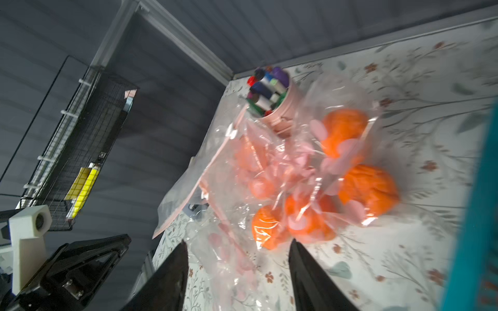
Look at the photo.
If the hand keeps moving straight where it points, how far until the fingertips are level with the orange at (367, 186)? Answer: About 11.2 cm
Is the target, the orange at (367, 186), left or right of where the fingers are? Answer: Right
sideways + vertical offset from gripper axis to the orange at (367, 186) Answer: Right: 15.2 cm; down: 4.1 cm
